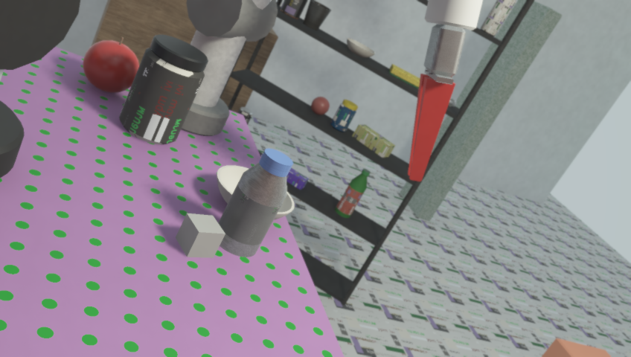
(1) How far is the jar seen at (163, 90) from where the picture was taken?
Solution: Approx. 68.7 centimetres
(2) Is the bottle seen at (255, 204) farther from the camera than the surface at (362, 58)?
Solution: No
(3) Estimate depth: the block seen at (199, 236).
Solution: Approx. 54.4 centimetres
(4) I want to know how far the jar seen at (163, 90) is from the surface at (374, 76).
Solution: Approx. 321.6 centimetres
(5) Give the depth of the surface at (471, 70) relative to the camera.
Solution: Approx. 411.8 centimetres
(6) Is the surface at (258, 169) in excess of 43 centimetres from the lens?
Solution: Yes
